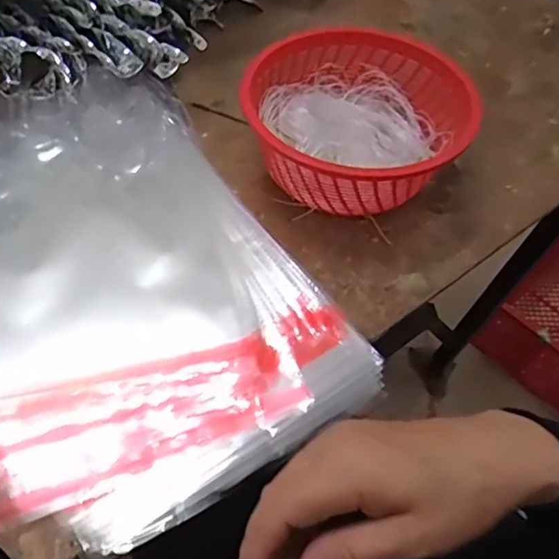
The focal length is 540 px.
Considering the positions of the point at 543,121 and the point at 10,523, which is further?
the point at 543,121

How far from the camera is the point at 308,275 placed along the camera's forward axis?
16.60 inches

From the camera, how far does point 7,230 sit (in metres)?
0.409

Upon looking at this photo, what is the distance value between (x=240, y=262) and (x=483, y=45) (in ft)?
1.326

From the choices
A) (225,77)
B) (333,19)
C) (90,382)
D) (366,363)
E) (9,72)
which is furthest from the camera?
(333,19)

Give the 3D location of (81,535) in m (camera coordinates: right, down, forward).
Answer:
(-0.116, 0.150, 0.297)

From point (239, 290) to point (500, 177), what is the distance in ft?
0.911

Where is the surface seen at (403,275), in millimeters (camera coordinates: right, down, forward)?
(97, -2, 437)

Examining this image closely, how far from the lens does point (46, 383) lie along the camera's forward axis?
34.1 centimetres

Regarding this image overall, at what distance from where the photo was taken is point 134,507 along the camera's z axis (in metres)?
0.313

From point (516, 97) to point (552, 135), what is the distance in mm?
58

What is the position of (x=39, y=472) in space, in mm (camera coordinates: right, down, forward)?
(-147, 119, 312)

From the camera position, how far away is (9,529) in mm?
295

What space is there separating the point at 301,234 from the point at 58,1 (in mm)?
343

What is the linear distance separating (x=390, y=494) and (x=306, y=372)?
136 mm

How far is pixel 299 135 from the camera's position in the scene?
1.566ft

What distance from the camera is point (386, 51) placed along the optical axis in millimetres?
498

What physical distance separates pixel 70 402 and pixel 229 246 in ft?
0.561

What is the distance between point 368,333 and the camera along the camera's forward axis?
1.331 ft

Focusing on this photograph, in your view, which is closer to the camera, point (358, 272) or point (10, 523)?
point (10, 523)

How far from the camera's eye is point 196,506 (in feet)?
1.050

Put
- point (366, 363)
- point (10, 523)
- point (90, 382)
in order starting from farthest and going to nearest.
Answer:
point (366, 363) → point (90, 382) → point (10, 523)

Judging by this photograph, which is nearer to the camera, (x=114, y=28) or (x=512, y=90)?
(x=114, y=28)
